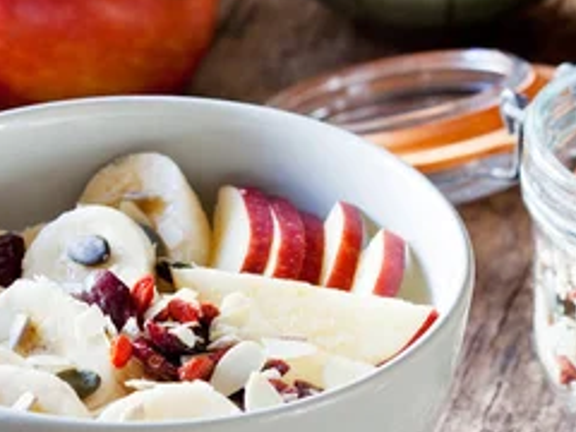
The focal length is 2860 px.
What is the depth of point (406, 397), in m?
0.548
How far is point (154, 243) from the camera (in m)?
0.627
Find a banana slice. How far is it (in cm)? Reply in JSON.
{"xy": [20, 390], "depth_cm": 55.6}
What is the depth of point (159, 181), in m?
0.627
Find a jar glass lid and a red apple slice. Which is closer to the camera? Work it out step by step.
Jar glass lid: at (428, 111), depth: about 74.7 cm
Red apple slice: at (310, 313), depth: about 59.4 cm
Comparison: 59.4 < 74.7
Answer: red apple slice
